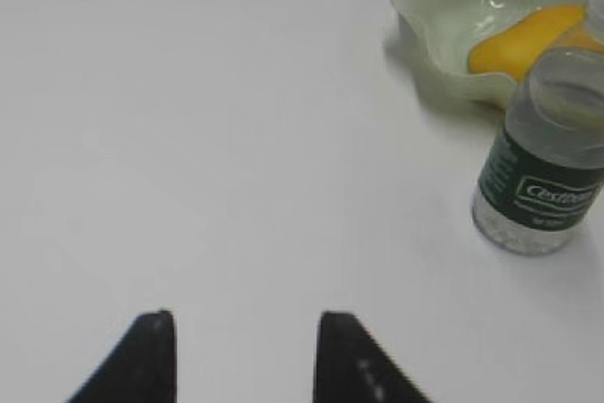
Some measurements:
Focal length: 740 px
how far the bottle located at x=560, y=117 from gripper fingers
(Unit: mm)
311mm

